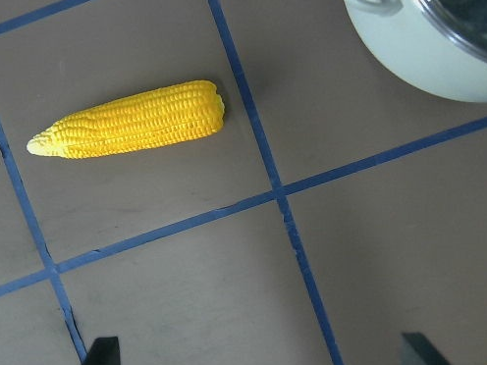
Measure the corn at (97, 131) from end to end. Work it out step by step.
Real size ≈ 18.5 cm
Opposite edges: (26, 148), (222, 103)
Size in the image = √((222 - 26)² + (148 - 103)²) = 201 px
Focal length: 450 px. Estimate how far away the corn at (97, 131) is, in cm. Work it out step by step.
Distance = focal length × real size / size in the image = 450 × 18.5 / 201 = 41.4 cm
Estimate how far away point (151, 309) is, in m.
0.454
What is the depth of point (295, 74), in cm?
43.2
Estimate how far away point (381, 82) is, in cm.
43.0
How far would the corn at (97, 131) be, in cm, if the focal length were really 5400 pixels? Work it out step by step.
Distance = focal length × real size / size in the image = 5400 × 18.5 / 201 = 497.0 cm
